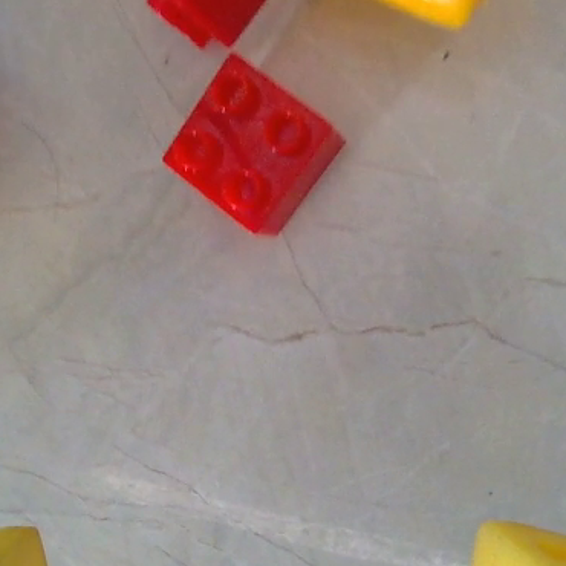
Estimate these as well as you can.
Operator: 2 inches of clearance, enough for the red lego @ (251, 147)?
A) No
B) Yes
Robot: B
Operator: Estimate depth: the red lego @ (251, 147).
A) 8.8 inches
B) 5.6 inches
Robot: B
